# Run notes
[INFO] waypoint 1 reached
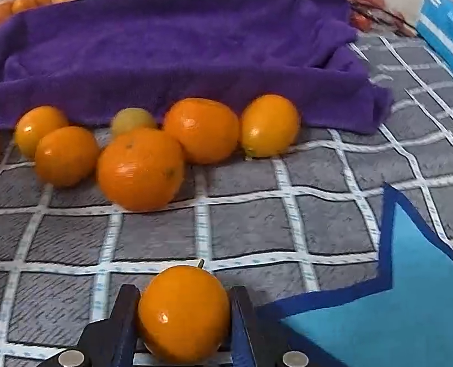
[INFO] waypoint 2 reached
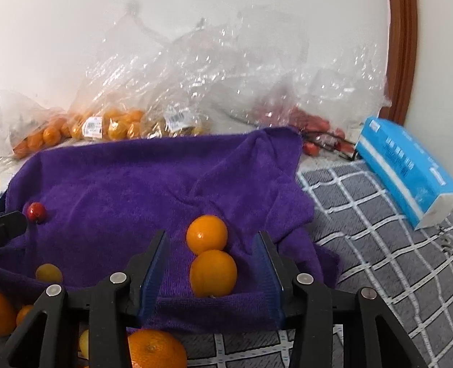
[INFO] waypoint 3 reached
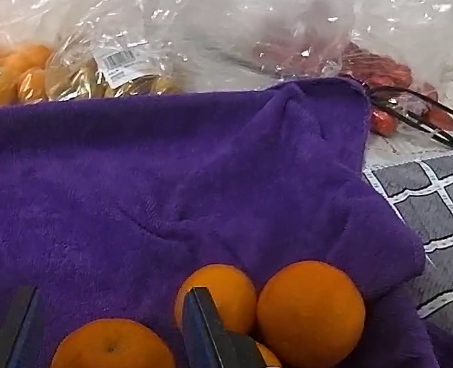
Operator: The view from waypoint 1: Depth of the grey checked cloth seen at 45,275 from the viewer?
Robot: Approximately 128 mm.
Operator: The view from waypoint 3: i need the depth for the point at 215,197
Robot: Close to 214 mm.
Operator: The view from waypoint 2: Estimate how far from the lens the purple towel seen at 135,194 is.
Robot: 227 mm or so.
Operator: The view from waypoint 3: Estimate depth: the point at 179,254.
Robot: Maybe 184 mm.
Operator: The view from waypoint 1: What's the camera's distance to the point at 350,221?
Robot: 158 mm.
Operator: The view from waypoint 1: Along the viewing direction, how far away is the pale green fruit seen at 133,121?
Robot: Roughly 176 mm.
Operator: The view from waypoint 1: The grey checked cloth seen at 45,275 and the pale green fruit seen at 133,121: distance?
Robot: About 92 mm apart.
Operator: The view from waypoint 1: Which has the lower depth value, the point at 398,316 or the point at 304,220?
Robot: The point at 398,316 is nearer.
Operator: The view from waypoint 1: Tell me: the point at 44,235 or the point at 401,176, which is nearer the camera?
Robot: It's the point at 44,235.
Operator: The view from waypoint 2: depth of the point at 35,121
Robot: Approximately 286 mm.
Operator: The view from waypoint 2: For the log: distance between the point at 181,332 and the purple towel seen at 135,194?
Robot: Around 155 mm.
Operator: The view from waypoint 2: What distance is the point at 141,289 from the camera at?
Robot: Roughly 70 mm.
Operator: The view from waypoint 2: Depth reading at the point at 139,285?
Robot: 70 mm.
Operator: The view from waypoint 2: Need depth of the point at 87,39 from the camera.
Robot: Roughly 311 mm.
